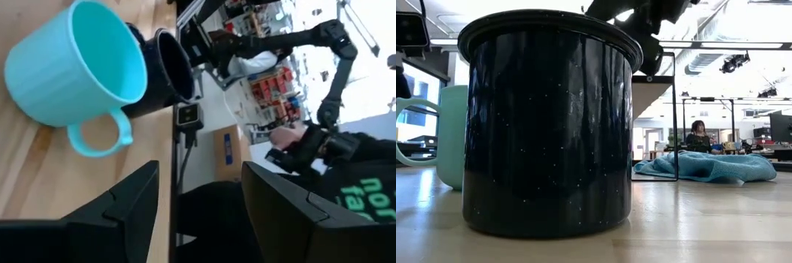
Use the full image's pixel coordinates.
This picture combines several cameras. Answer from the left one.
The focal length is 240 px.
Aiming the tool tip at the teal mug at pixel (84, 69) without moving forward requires 7.6 centimetres to the left and 3.9 centimetres up.
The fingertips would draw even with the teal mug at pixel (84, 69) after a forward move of 7.0 centimetres.
